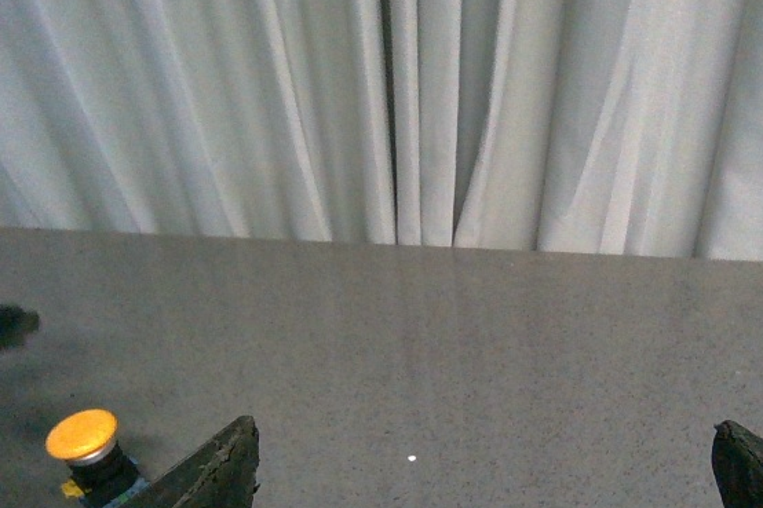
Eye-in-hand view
Prompt: left or right of the gripper, the yellow dome @ (84,432)?
Response: Left

Prompt: Along the tool's pointing axis, how far past the tip is the yellow dome @ (84,432)?
Response: 178 mm

